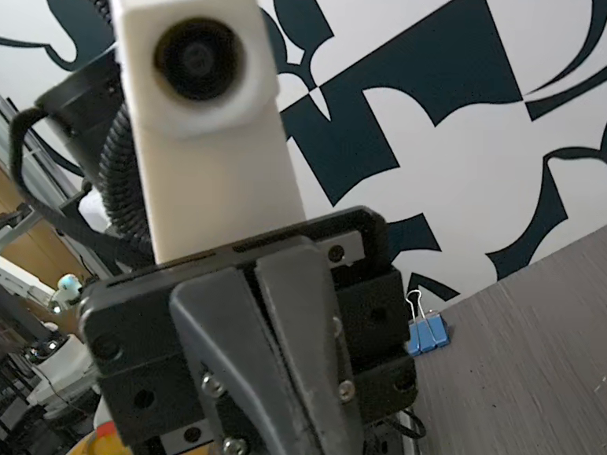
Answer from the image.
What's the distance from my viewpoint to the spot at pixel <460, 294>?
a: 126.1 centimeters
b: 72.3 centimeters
b

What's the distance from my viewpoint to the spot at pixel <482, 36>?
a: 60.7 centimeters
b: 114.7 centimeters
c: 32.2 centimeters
a

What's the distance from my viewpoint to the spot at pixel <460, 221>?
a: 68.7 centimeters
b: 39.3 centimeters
a

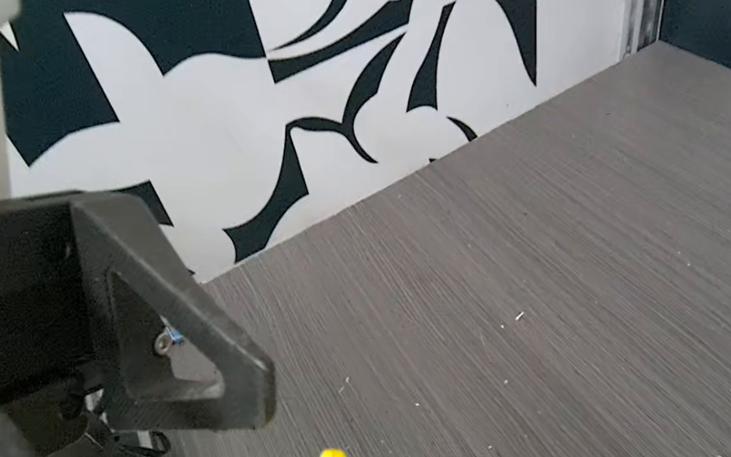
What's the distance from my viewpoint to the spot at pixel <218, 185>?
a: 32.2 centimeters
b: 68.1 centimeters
b

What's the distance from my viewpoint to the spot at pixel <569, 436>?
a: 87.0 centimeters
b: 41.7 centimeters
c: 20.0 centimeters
b

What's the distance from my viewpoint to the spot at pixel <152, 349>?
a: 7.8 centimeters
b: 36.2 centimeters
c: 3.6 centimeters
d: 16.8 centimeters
d

